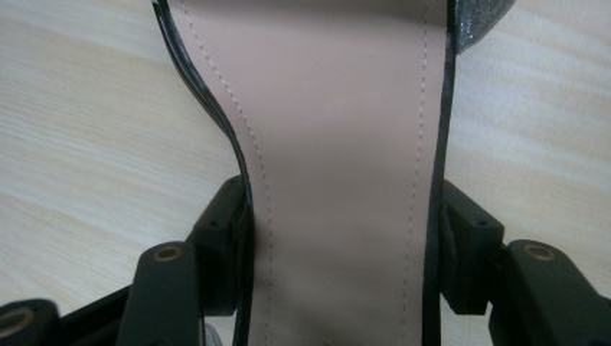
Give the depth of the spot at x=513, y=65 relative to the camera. 4.6 inches
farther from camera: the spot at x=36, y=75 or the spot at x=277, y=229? The spot at x=36, y=75
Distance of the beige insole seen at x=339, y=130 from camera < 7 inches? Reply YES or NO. YES
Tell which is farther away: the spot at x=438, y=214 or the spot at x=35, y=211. The spot at x=35, y=211
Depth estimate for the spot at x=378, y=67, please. 2.9 inches
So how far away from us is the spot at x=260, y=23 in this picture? 2.9 inches
